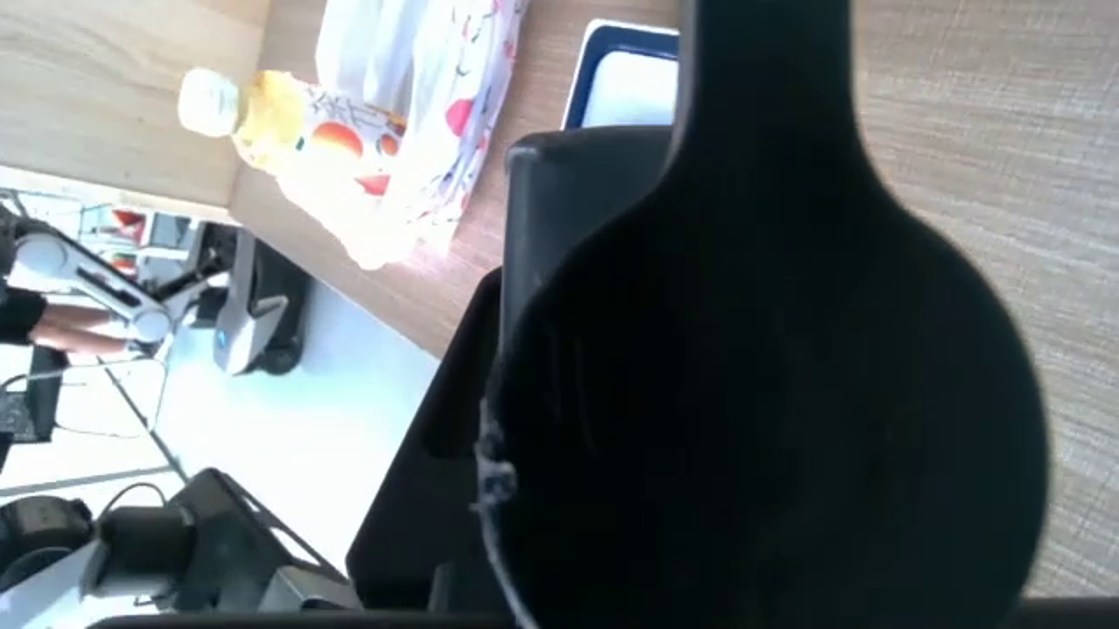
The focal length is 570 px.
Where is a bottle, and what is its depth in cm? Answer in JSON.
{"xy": [298, 124], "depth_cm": 39.3}
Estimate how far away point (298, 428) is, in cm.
196.7
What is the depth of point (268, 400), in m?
2.114
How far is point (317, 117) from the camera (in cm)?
40.2
